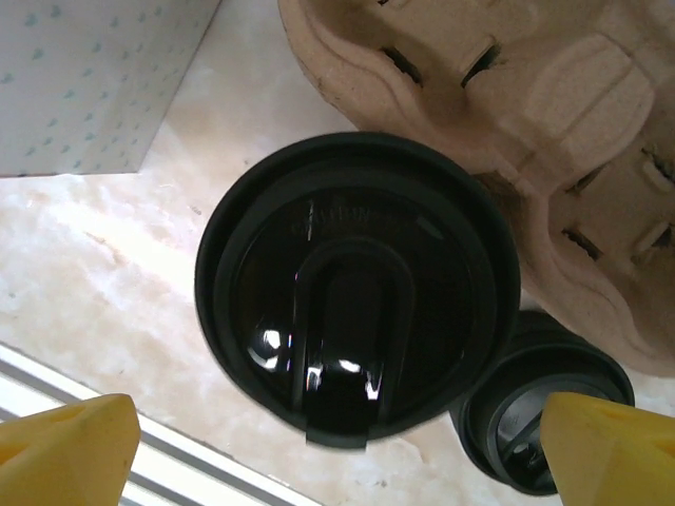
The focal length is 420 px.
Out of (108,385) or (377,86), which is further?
(108,385)

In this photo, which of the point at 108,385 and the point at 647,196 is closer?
the point at 647,196

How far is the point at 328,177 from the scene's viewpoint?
9.9 cm

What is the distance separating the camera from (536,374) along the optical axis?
19.1 centimetres

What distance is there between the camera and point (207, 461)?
253 millimetres

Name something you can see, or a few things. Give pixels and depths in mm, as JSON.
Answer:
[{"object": "coffee", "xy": [352, 306], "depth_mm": 102}, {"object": "carrier", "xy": [506, 127], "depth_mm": 131}]

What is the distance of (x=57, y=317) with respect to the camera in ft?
0.767

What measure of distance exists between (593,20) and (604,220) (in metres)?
0.075

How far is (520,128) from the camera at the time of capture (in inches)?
5.10

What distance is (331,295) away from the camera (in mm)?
102

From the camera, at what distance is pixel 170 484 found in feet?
0.840

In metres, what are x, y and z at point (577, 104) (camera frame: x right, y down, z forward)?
(0.074, -0.047, 0.127)

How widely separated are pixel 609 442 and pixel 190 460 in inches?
9.65

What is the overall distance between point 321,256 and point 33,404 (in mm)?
244

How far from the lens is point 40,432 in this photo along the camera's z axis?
0.237 feet

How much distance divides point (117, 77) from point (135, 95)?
0.066 feet

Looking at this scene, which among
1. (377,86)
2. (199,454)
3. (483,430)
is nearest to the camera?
(377,86)

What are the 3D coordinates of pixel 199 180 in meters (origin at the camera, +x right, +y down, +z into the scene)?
(-0.072, -0.040, 0.217)
